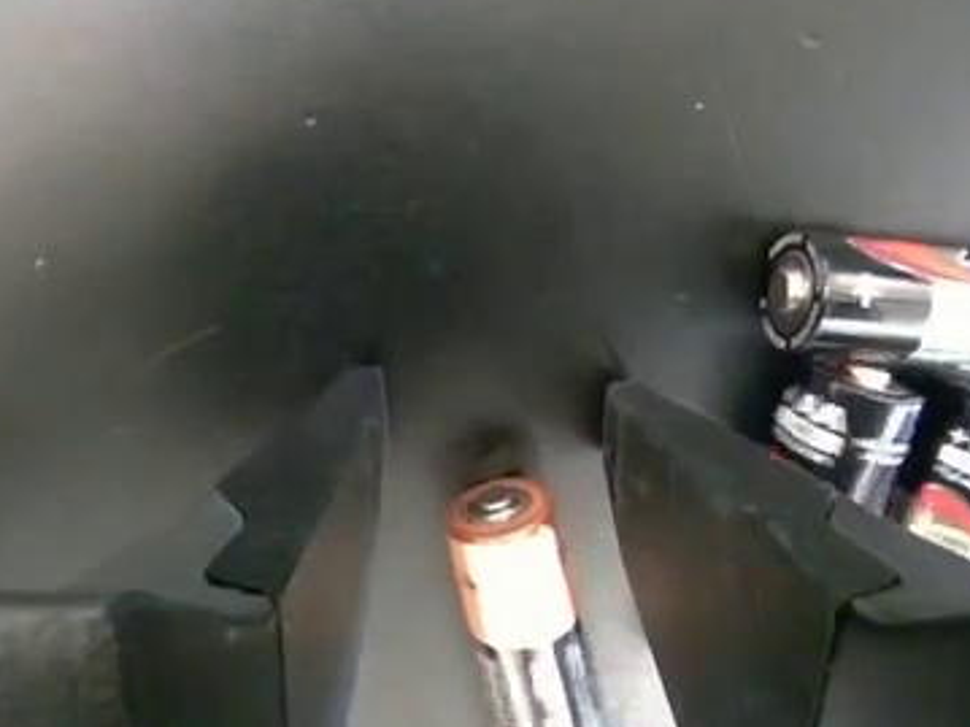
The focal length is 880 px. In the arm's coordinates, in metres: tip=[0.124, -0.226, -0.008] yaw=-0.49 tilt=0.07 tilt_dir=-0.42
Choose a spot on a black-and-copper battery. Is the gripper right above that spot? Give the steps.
Black-and-copper battery: pixel (506, 563)
Spot straight below the gripper: (490, 415)
Gap right in the image: about 0.000 m
Gap up in the image: about -0.013 m
Image right, in the arm's axes = (cos(yaw), sin(yaw)) = (cos(-0.49), sin(-0.49)) = (0.882, -0.471)
Image up, in the arm's axes = (-sin(yaw), cos(yaw)) = (0.471, 0.882)
Move = gap right * image right + gap up * image up = 0.000 * (0.882, -0.471) + (-0.013) * (0.471, 0.882) = (-0.006, -0.011) m
New position = tip + move = (0.124, -0.226) + (-0.006, -0.011) = (0.118, -0.237) m
Length of the move = sqrt((-0.006)^2 + (-0.011)^2) = 0.013 m
Lined up (within 0.02 m)? 0.013 < 0.02, so yes
